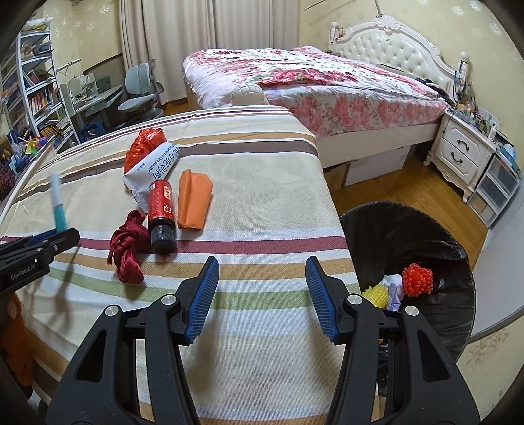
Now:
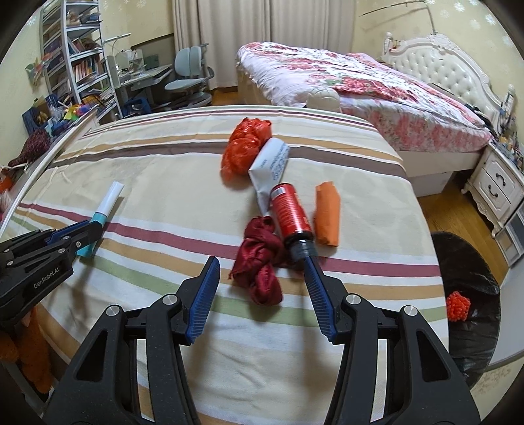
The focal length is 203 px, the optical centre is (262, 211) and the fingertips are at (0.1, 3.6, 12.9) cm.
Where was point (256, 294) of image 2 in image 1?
[120, 275]
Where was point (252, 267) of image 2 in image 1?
[115, 253]
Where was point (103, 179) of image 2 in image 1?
[50, 205]
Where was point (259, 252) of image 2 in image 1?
[124, 240]
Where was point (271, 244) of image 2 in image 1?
[133, 232]
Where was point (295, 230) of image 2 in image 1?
[152, 218]
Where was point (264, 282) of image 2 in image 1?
[122, 264]
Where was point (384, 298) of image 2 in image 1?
[254, 278]
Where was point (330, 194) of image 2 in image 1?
[191, 181]
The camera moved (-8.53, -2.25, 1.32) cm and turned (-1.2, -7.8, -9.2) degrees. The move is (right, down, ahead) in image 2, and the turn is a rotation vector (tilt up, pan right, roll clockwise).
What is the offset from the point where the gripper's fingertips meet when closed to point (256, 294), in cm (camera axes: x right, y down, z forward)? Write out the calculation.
Match in image 1: (120, 275)
Lens distortion: too large to triangulate
Estimated depth ≈ 11.0 cm
Right of the camera ≈ -0.3 cm
Down from the camera ≈ 4.8 cm
From the fingertips = (right, down, depth) - fingertips = (-0.3, 4.8, 11.0) - (0.1, 3.6, 12.9) = (-0.4, 1.2, -1.9) cm
Between the fingers? yes
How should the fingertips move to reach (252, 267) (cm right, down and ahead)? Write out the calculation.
Match in image 1: (115, 253)
Lens distortion: too large to triangulate
Estimated depth ≈ 11.5 cm
Right of the camera = (x - centre x) · depth / focal length = (252 - 262) · 11.5 / 203 = -0.6 cm
Down from the camera = (y - centre y) · depth / focal length = (267 - 211) · 11.5 / 203 = 3.2 cm
From the fingertips = (right, down, depth) - fingertips = (-0.6, 3.2, 11.5) - (0.1, 3.6, 12.9) = (-0.7, -0.4, -1.4) cm
Between the fingers? yes
